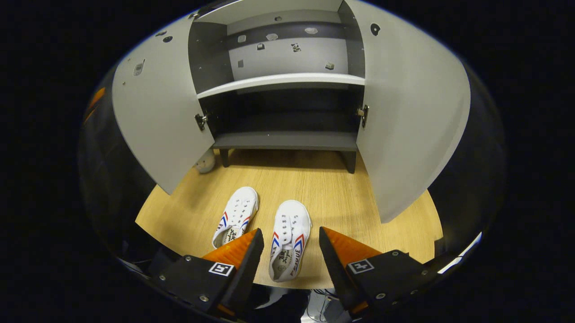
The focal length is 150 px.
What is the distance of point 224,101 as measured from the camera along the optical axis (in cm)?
45.6

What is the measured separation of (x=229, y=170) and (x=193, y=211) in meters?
0.212

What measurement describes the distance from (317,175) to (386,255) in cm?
37.9

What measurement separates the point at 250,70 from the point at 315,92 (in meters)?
0.300

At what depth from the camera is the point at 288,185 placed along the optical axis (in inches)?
16.31

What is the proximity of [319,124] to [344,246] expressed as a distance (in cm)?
44.0

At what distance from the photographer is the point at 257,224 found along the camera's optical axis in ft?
1.040

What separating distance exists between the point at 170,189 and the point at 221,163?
0.924ft

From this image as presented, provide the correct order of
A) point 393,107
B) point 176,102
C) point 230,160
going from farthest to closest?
point 230,160, point 176,102, point 393,107

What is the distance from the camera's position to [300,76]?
242 millimetres

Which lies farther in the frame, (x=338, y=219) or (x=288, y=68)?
(x=288, y=68)

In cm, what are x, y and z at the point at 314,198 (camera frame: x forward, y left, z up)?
(36.9, -6.8, -10.3)

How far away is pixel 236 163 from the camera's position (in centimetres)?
51.2

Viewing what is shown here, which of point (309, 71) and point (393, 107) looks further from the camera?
point (309, 71)

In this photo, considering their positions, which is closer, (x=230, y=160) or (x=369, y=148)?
(x=369, y=148)

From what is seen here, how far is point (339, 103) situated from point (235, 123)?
472 millimetres

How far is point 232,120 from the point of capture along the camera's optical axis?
21.13 inches

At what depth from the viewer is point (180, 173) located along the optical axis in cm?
28.2

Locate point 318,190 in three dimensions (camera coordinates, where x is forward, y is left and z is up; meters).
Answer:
(0.390, -0.083, -0.083)

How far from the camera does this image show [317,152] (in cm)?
53.3

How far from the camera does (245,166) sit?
49.6cm

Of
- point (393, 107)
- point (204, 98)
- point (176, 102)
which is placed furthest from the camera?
point (204, 98)

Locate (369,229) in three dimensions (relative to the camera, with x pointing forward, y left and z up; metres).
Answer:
(0.274, -0.197, -0.178)
